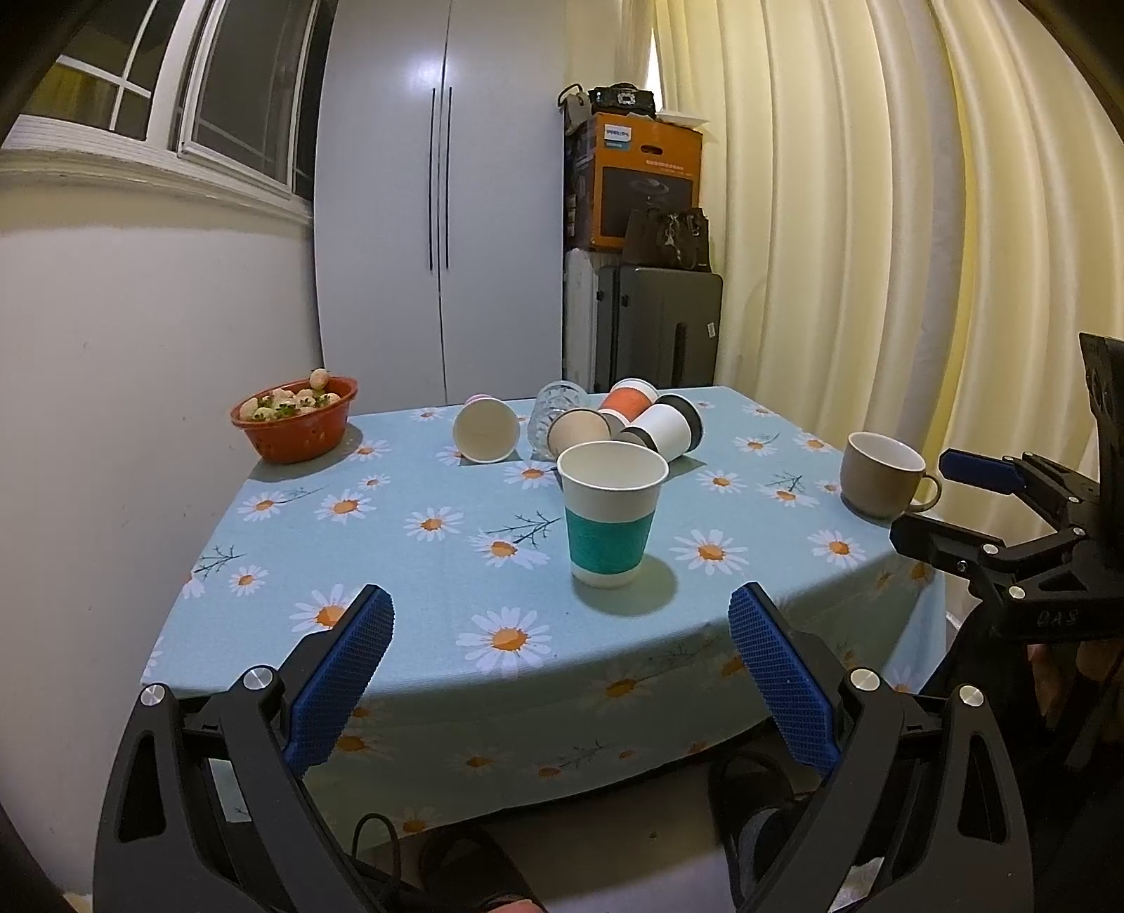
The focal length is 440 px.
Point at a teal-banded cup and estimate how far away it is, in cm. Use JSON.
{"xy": [610, 524], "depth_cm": 27.9}
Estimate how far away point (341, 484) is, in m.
0.44
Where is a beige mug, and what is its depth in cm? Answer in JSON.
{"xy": [884, 470], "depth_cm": 35.2}
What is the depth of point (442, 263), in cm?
151.0
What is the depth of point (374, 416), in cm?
62.1
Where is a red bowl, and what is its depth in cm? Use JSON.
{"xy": [294, 439], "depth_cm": 45.1}
